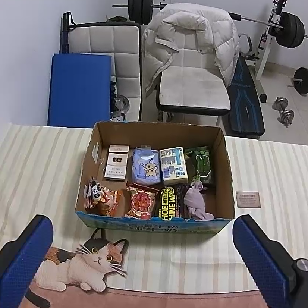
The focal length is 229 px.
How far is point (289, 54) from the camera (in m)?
1.954
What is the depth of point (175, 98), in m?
1.232
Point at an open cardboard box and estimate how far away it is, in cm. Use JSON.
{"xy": [227, 180], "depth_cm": 49.1}
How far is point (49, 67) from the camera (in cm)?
93.5
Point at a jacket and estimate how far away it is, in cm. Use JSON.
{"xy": [225, 37], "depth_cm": 118.9}
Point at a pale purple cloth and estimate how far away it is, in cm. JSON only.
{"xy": [195, 200], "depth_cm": 51.5}
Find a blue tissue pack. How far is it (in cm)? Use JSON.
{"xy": [147, 165], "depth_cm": 58.4}
